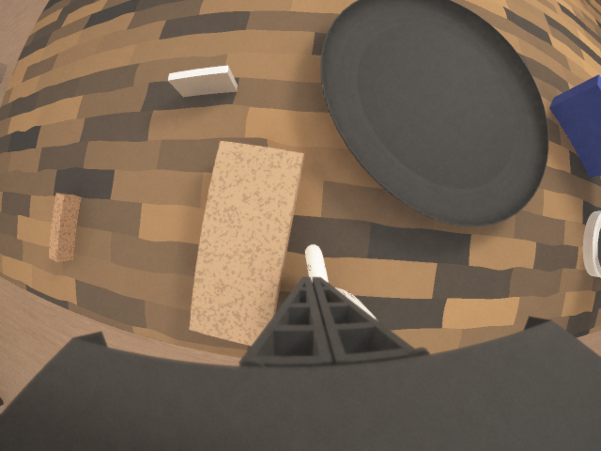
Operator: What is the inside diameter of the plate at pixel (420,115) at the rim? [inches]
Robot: 10 inches.
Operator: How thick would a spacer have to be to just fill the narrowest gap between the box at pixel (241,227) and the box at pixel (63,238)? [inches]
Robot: 6 inches.
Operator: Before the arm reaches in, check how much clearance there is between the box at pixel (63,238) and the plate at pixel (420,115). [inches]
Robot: 10 inches.
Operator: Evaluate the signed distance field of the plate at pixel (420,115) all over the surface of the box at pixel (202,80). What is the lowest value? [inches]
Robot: 3 inches.
